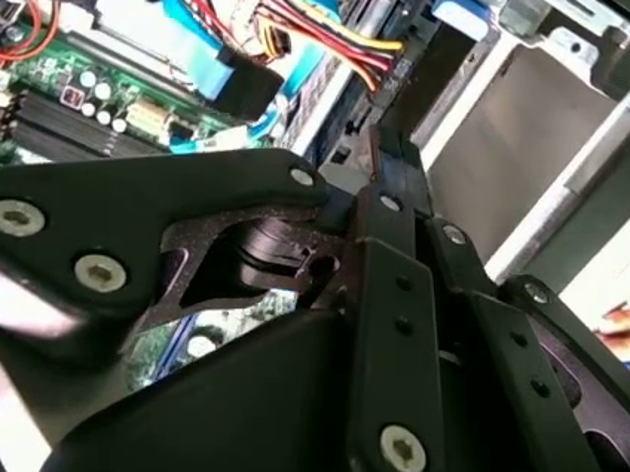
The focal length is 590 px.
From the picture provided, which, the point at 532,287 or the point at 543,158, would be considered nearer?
the point at 532,287

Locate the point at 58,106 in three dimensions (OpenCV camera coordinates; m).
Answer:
(-0.141, -0.072, 0.326)

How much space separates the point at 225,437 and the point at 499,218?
0.692 feet

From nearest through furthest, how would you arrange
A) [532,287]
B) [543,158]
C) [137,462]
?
[137,462] < [532,287] < [543,158]

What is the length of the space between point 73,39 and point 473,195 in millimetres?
229

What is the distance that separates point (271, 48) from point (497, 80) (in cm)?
13.4

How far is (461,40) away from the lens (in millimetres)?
176

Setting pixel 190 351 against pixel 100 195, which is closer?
pixel 100 195

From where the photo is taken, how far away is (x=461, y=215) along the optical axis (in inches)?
11.63

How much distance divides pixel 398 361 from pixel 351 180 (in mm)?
70

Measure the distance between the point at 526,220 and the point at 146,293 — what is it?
0.497 ft

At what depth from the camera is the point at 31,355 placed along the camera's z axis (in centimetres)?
7.2

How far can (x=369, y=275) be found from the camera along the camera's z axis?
0.092 meters

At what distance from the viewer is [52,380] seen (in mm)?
71

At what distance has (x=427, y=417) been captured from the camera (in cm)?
7.1

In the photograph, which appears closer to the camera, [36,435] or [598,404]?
[36,435]

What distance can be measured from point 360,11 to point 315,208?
127mm

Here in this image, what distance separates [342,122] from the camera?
195mm

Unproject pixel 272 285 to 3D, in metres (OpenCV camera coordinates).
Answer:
(-0.008, 0.009, 0.114)

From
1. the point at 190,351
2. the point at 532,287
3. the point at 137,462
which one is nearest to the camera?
the point at 137,462

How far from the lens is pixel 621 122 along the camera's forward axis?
175 mm

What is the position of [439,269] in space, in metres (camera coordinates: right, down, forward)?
(0.024, 0.007, 0.115)

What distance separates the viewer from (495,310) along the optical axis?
99 mm
